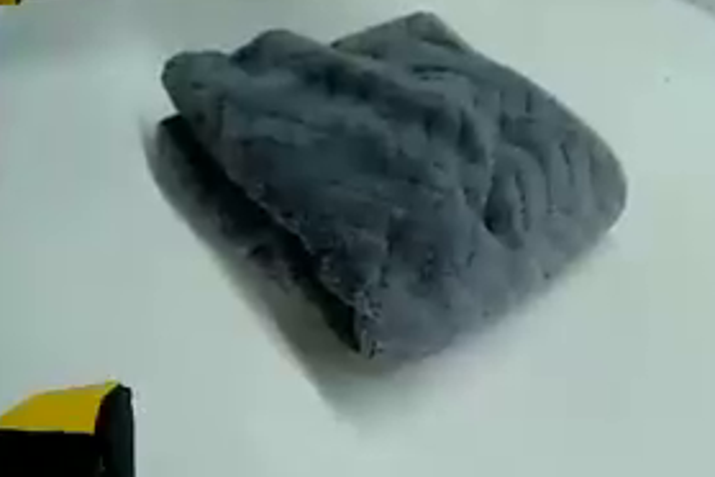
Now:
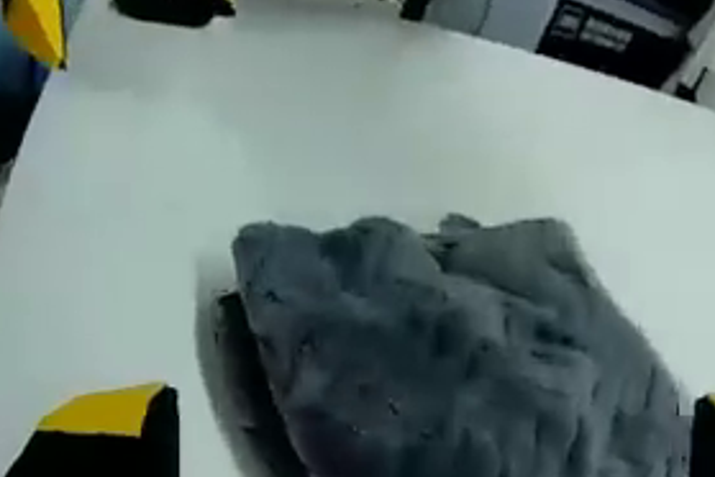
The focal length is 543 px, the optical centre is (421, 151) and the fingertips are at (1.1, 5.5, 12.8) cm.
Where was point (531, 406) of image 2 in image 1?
[417, 109]
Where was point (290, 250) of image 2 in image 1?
[206, 61]
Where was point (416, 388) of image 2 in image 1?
[317, 109]
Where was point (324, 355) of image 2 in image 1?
[240, 103]
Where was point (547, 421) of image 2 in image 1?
[433, 118]
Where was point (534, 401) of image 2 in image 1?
[418, 104]
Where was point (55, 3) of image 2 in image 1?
out of view
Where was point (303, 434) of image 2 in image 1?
[234, 161]
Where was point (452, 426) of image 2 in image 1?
[349, 123]
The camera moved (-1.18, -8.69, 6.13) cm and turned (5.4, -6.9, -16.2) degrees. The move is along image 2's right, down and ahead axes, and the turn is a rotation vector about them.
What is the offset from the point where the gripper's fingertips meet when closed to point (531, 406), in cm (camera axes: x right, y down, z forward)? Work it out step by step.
Match in image 1: (417, 109)
Lens distortion: too large to triangulate
Depth: about 17.6 cm
Right of the camera: about 3.9 cm
Down from the camera: about 9.1 cm
Offset = (right, down, depth) - fingertips = (3.9, 9.1, 17.6) - (1.1, 5.5, 12.8) = (2.8, 3.6, 4.8) cm
Between the fingers? no
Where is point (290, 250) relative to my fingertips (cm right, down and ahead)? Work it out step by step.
Match in image 1: (206, 61)
Lens distortion: too large to triangulate
Depth: about 21.9 cm
Right of the camera: about -5.4 cm
Down from the camera: about 4.1 cm
Offset = (right, down, depth) - fingertips = (-5.4, 4.1, 21.9) - (1.1, 5.5, 12.8) = (-6.5, -1.4, 9.1) cm
Between the fingers? no
